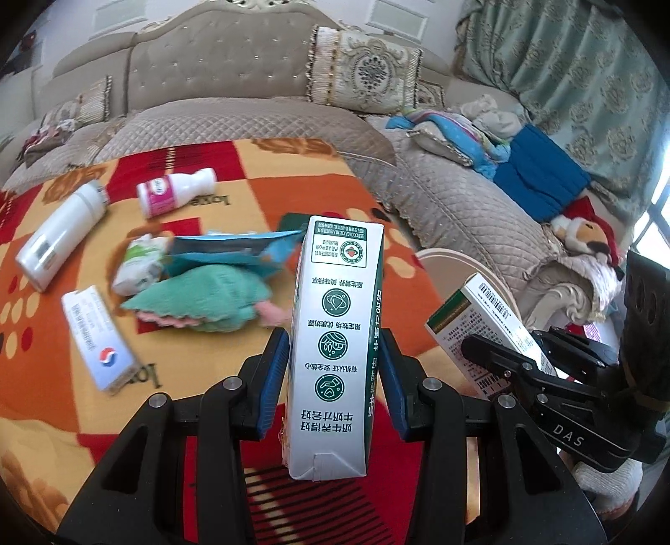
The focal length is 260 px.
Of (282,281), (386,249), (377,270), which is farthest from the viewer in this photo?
(386,249)

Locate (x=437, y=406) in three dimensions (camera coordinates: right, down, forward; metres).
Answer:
(0.032, 0.040, 0.066)

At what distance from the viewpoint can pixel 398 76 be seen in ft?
3.858

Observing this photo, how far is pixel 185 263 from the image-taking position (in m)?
0.179

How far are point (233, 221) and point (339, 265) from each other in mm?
245

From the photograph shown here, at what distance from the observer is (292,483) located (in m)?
0.141

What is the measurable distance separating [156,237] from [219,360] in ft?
0.601

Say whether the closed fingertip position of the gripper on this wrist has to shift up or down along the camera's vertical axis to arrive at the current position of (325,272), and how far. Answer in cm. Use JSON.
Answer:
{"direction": "up", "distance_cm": 3.6}

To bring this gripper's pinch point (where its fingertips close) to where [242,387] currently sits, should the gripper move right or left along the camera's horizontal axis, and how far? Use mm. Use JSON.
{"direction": "left", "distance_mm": 29}

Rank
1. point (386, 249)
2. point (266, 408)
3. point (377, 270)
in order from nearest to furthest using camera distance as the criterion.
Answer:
point (266, 408)
point (377, 270)
point (386, 249)

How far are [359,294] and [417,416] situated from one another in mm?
52

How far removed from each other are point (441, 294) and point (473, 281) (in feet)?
1.399

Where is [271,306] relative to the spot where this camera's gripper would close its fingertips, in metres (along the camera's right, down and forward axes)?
(-0.048, -0.009, 0.072)

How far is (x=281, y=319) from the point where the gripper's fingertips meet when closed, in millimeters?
82

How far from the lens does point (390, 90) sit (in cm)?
122.2

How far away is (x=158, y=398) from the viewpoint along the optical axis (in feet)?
0.210

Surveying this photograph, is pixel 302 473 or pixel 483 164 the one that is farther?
pixel 483 164

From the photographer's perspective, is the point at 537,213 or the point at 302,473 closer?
the point at 302,473

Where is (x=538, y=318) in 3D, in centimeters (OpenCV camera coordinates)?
(62.9, 13.5, 59.1)

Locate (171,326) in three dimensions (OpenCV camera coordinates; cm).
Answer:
(-14.7, 4.8, 20.1)

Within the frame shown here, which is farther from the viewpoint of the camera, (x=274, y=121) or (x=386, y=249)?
(x=274, y=121)

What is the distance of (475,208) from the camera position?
2.593 feet

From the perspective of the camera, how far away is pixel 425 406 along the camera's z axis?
0.071 meters

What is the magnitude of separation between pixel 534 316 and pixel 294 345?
818 mm

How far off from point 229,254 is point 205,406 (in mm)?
133

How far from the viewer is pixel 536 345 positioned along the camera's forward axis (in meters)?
0.130

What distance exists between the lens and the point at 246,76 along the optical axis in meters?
1.062
